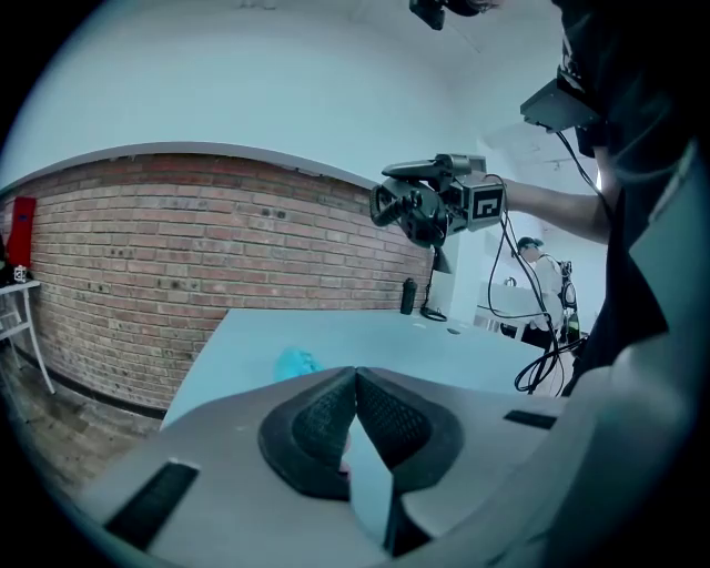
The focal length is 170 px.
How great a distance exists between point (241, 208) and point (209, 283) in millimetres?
364

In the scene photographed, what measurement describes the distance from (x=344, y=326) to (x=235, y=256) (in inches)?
22.26

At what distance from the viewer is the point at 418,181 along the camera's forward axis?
226mm

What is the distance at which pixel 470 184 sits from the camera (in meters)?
0.175

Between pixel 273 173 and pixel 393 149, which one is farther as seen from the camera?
pixel 393 149

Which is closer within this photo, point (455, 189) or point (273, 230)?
point (455, 189)

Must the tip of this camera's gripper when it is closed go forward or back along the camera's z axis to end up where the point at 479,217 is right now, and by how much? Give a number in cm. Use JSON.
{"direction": "forward", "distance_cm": 9.0}

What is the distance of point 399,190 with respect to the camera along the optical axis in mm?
219

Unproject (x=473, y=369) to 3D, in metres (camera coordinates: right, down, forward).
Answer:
(0.357, 0.264, 0.407)

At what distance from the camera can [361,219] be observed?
89.1 cm

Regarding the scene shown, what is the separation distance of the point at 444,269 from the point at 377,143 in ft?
2.560

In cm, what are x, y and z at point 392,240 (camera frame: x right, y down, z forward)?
(23.6, -25.8, 100.1)

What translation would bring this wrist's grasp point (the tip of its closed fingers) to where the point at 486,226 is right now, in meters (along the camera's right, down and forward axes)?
(0.198, -0.139, 0.104)

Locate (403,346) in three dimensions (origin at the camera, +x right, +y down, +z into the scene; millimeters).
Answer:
(170, 223, 544)

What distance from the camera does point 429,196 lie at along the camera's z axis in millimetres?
181

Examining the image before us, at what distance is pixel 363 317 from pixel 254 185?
810 millimetres

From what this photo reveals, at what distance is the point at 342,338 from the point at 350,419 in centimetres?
47.4

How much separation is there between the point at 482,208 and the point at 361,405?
269mm

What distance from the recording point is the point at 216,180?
554mm

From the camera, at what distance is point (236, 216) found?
0.625 m

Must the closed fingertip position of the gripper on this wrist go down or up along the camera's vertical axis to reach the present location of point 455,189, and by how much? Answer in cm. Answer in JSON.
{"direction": "up", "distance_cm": 18.3}

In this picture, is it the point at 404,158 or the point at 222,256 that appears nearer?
the point at 222,256

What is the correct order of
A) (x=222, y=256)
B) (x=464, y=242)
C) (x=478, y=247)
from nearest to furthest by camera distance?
(x=222, y=256), (x=464, y=242), (x=478, y=247)

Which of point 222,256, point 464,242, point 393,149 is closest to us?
point 222,256

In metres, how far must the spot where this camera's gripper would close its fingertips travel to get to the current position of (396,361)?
0.399

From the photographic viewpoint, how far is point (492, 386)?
12.80 inches

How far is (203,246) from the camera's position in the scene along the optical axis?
1.893 feet
